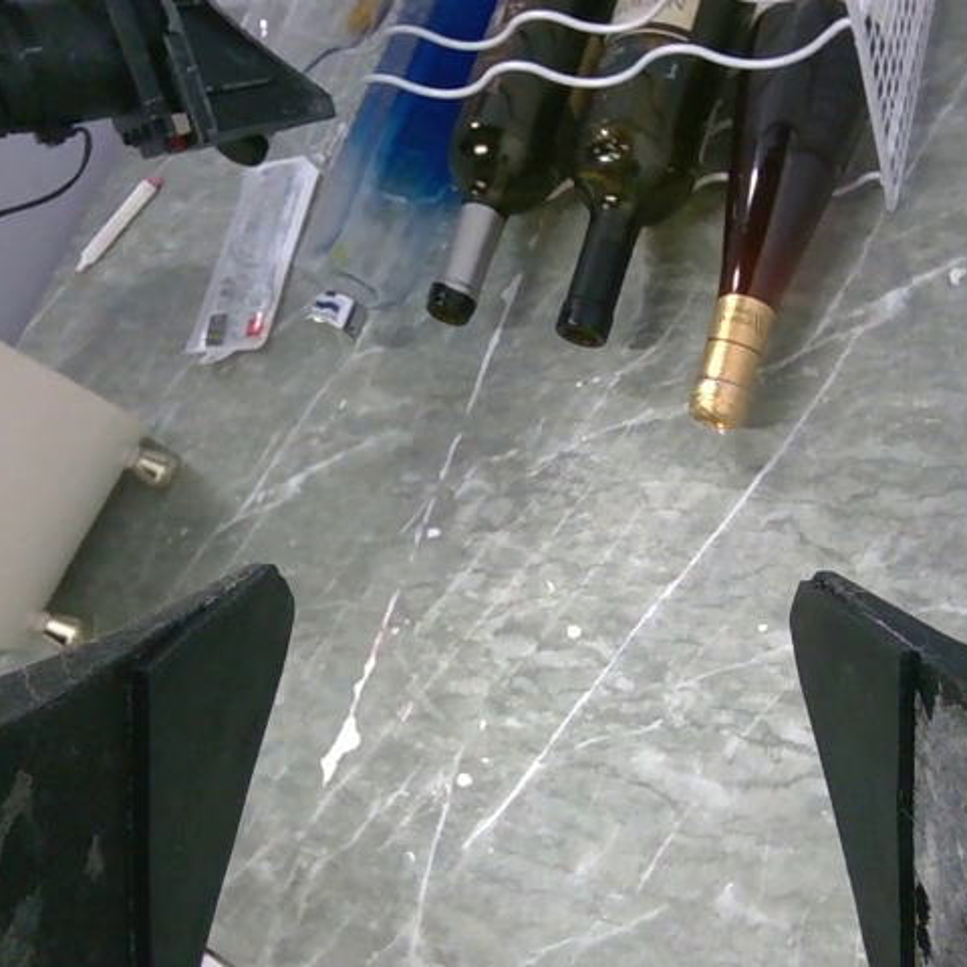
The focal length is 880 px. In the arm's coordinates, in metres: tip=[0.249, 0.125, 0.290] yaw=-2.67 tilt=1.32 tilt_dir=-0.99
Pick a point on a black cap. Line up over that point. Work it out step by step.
Black cap: at (448, 303)
Spot straight below the gripper: (811, 767)
Error right in the picture ≈ -0.170 m
Error up in the picture ≈ 0.259 m
Picture right, in the arm's axes = (cos(yaw), sin(yaw)) = (cos(-2.67), sin(-2.67)) = (-0.891, -0.454)
Picture up, in the arm's axes = (-sin(yaw), cos(yaw)) = (0.454, -0.891)
Move = error right × picture right + error up × picture up = -0.170 × (-0.891, -0.454) + 0.259 × (0.454, -0.891) = (0.269, -0.154) m
New position = tip + move = (0.249, 0.125) + (0.269, -0.154) = (0.518, -0.029) m
Length of the move = √(0.269² + (-0.154)²) = 0.310 m
Lined up already (within 0.02 m)? 0.310 ≥ 0.02, so no
